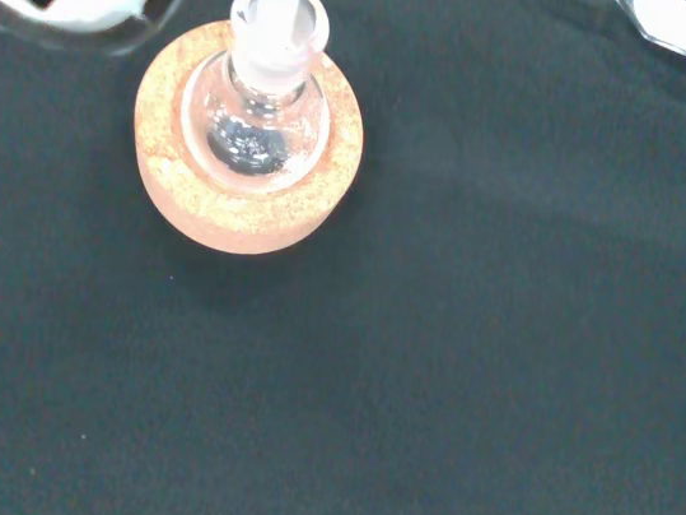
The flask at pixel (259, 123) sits ten inches from the camera.
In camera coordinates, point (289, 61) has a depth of nine inches.
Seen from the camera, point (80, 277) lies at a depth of eleven inches.
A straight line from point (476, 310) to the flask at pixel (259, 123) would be five inches long.
